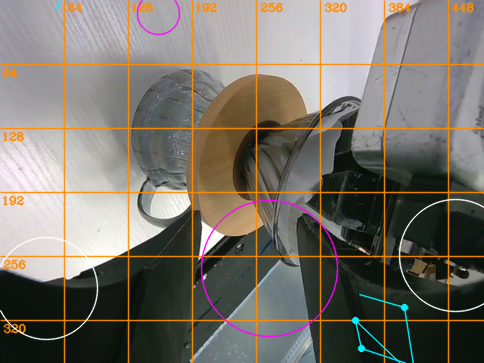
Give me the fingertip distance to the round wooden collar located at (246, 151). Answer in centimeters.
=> 6.3 cm
